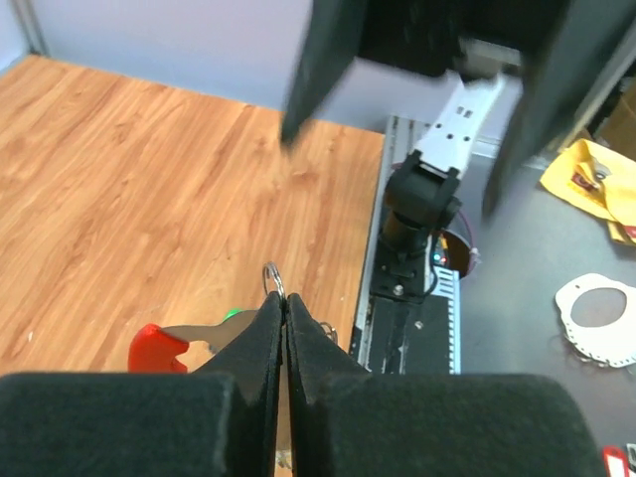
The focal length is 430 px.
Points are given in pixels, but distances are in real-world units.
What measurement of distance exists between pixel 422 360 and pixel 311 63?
451 millimetres

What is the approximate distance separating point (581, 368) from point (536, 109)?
537 millimetres

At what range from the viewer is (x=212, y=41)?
0.77 metres

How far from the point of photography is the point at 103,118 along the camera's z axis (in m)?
0.71

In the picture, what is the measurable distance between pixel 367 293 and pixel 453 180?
177mm

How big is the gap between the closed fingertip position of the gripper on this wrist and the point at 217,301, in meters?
0.40

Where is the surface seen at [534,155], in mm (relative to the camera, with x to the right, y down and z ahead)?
(59, -23, 121)

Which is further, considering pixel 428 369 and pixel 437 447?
pixel 428 369

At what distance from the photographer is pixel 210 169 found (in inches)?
26.30

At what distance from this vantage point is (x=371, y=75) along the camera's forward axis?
78.1cm

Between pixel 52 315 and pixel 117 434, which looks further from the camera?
pixel 52 315

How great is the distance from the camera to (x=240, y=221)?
61.1 cm

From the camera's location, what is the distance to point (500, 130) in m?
0.81

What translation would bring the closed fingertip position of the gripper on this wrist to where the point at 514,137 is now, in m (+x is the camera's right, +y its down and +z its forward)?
(0.065, -0.047, -0.028)

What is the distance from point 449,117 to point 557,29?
0.39 m

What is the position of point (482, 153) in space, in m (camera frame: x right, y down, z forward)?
(0.297, -0.154, 0.804)

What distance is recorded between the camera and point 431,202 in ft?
1.64

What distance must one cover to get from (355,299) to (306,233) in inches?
4.83

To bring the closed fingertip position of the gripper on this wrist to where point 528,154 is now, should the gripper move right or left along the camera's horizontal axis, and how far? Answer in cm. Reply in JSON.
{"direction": "right", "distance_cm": 6.8}

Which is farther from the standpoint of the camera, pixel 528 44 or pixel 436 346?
pixel 436 346

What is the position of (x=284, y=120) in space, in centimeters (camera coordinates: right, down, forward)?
(-1.1, -3.6, 13.3)

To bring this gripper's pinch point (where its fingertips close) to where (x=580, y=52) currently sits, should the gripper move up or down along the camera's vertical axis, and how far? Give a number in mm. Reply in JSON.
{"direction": "up", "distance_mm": 69}

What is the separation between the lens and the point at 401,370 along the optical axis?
0.50 meters

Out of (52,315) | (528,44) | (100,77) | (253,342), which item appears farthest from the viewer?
(100,77)

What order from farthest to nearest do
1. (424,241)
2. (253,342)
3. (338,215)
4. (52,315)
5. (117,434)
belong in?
(338,215) → (424,241) → (52,315) → (253,342) → (117,434)

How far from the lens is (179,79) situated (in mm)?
842

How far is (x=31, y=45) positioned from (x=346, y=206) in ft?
2.38
